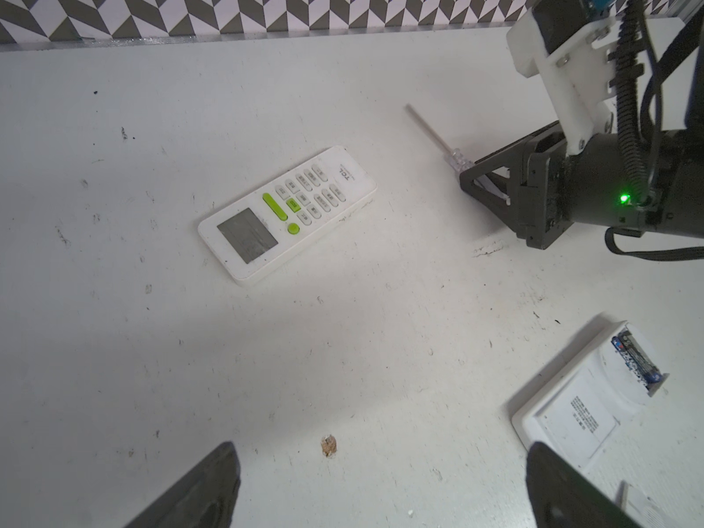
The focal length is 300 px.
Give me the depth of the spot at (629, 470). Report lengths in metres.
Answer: The camera is 0.202 metres from the spot at (629, 470).
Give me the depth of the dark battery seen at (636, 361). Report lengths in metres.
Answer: The camera is 0.229 metres from the dark battery seen at (636, 361).
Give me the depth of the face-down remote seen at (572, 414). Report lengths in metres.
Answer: The camera is 0.205 metres from the face-down remote seen at (572, 414).
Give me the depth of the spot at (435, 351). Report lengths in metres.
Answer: The camera is 0.223 metres from the spot at (435, 351).
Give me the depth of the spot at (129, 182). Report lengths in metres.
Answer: The camera is 0.256 metres from the spot at (129, 182).
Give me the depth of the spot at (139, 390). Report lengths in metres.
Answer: The camera is 0.192 metres from the spot at (139, 390).
